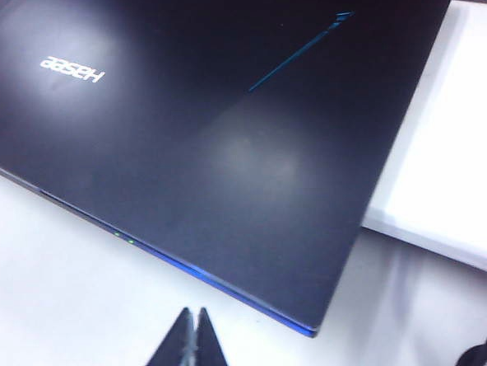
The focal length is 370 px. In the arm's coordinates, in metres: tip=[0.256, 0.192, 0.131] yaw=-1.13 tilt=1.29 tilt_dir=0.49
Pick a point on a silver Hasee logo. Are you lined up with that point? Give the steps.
Silver Hasee logo: at (65, 67)
Where the gripper would land if lowered vertically: (216, 352)
Error right in the image ≈ -0.097 m
Error up in the image ≈ 0.157 m
Image right, in the arm's axes = (cos(yaw), sin(yaw)) = (cos(-1.13), sin(-1.13)) = (0.427, -0.904)
Image up, in the arm's axes = (-sin(yaw), cos(yaw)) = (0.904, 0.427)
Move = error right × image right + error up × image up = -0.097 × (0.427, -0.904) + 0.157 × (0.904, 0.427) = (0.101, 0.155) m
Target = tip + move = (0.256, 0.192) + (0.101, 0.155) = (0.357, 0.347) m
Length of the move = √(0.101² + 0.155²) = 0.185 m
Lined up (within 0.02 m)? 0.185 ≥ 0.02, so no
